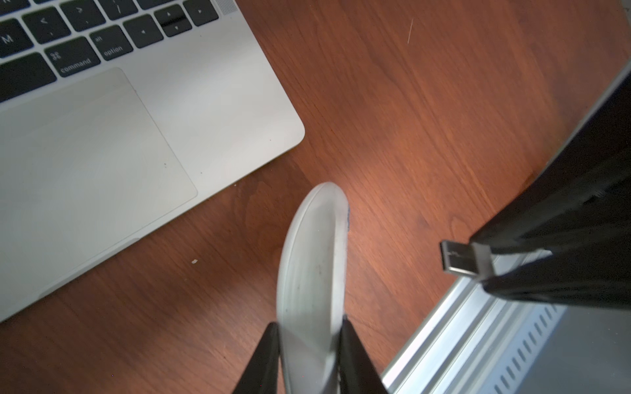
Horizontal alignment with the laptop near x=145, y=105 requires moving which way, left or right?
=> left
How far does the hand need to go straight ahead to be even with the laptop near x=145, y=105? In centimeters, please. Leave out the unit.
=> 8.5
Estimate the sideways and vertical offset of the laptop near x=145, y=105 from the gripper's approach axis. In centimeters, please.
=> 10.2 left, then 7.7 up
